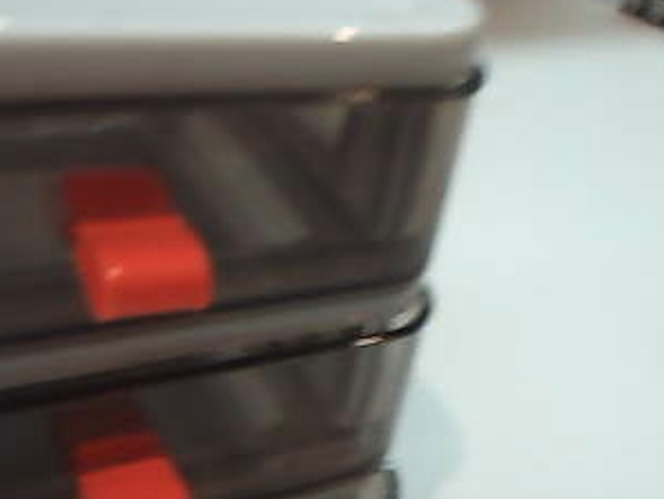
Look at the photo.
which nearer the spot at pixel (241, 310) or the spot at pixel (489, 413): spot at pixel (241, 310)
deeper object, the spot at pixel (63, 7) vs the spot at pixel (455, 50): spot at pixel (455, 50)
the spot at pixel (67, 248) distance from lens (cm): 15.5
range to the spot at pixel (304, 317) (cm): 18.2
